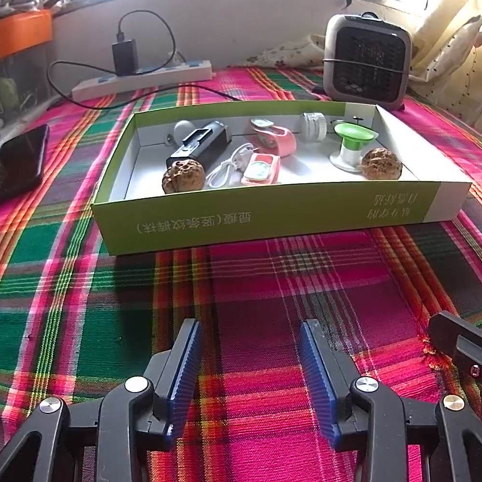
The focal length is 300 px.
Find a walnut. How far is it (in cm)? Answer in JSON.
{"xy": [184, 175], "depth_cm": 17.2}
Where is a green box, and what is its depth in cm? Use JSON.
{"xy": [139, 218], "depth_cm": 14.1}
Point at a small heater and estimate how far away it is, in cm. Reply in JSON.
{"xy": [367, 55], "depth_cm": 30.2}
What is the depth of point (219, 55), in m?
0.538
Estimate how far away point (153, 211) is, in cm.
13.9
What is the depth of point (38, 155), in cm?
23.6
